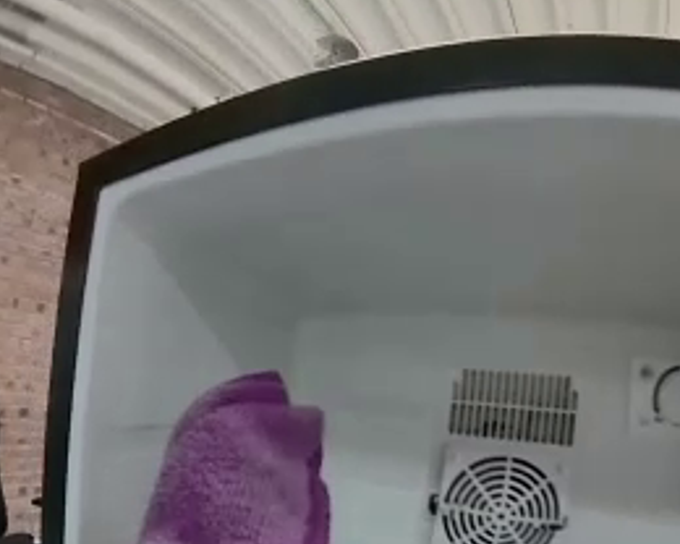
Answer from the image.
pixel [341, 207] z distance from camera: 158 mm
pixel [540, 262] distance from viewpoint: 184 mm
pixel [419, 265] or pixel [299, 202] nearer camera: pixel [299, 202]
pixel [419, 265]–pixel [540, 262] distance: 54 mm
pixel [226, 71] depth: 2066 mm
